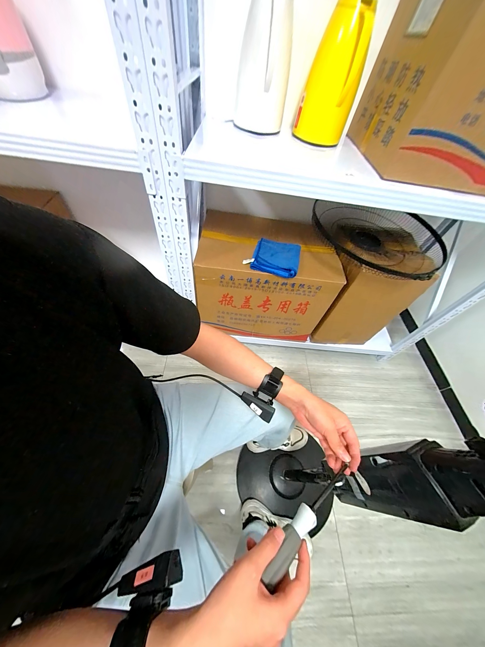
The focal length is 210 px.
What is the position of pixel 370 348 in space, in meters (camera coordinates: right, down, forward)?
(0.736, 0.142, 1.238)

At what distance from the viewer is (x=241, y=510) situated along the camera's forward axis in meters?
0.813

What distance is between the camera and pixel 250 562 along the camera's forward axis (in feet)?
0.757

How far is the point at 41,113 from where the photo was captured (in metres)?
0.655

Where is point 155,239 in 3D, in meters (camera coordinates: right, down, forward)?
(-0.287, -0.277, 0.710)

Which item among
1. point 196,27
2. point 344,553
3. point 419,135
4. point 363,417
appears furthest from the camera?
point 363,417

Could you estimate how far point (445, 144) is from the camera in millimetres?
492

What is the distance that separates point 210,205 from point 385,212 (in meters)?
0.792

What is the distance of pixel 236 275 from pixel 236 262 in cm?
5.5

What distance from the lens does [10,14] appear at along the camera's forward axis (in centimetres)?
52.6

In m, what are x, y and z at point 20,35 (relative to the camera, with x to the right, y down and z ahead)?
(-0.567, -0.734, 0.547)

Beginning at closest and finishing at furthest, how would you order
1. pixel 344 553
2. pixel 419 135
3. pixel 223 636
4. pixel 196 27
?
pixel 223 636
pixel 419 135
pixel 196 27
pixel 344 553

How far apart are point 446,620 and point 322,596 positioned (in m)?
0.478

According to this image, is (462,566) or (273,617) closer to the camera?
(273,617)

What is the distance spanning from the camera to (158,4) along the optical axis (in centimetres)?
35.7

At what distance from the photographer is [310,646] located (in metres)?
0.689

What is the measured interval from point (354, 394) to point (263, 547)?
114.4cm

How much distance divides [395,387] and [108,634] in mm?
1490

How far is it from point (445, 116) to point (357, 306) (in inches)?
22.92

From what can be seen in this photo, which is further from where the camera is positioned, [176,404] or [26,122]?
[26,122]

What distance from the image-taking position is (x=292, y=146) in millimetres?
712

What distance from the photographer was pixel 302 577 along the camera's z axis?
0.806ft
